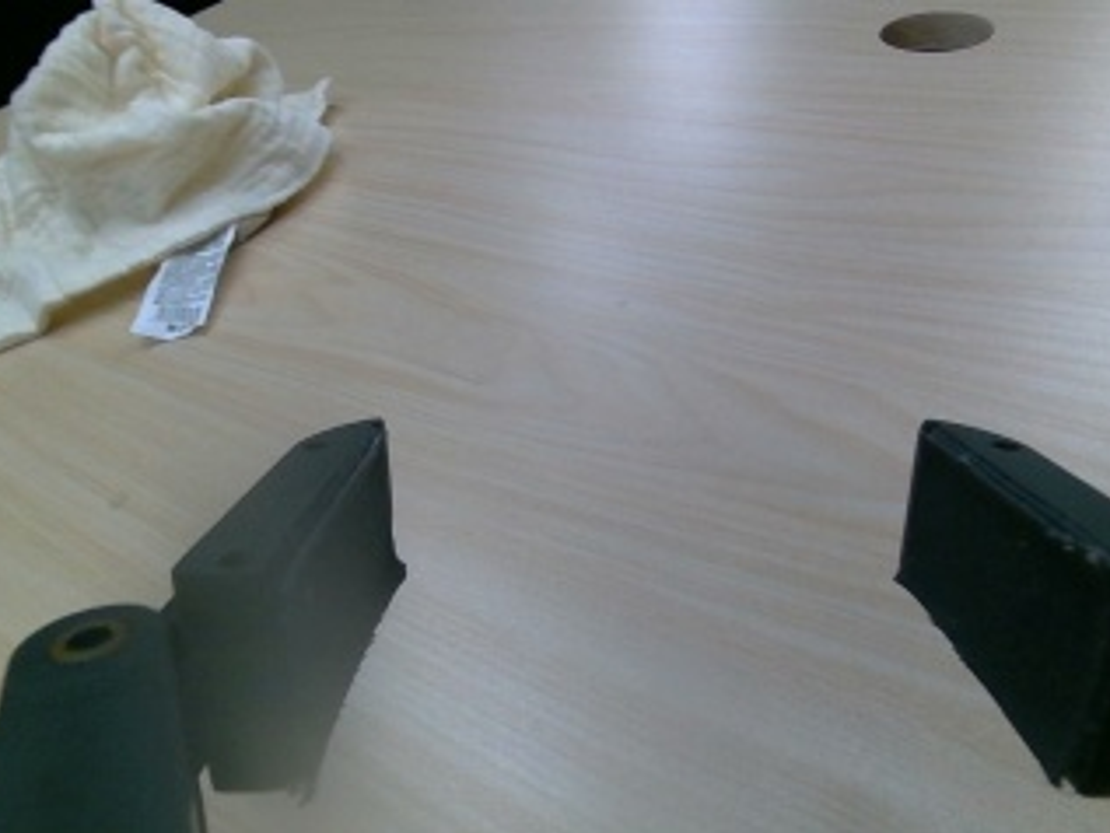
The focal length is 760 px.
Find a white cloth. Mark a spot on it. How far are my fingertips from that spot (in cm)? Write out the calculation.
Where the fingertips would meet: at (640, 463), depth ≈ 11.2 cm
White cloth: at (166, 145), depth ≈ 30.7 cm
Forward = object depth - fingertip depth = 30.7 - 11.2 = 19.5 cm
Right of the fingertips ≈ -17.6 cm
Down from the fingertips ≈ -11.8 cm
Total distance = √(forward² + right² + down²) = √(19.5² + (-17.6)² + (-11.8)²) = 28.8 cm
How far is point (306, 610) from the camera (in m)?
0.072
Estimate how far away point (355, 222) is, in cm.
31.5
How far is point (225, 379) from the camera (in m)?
0.252
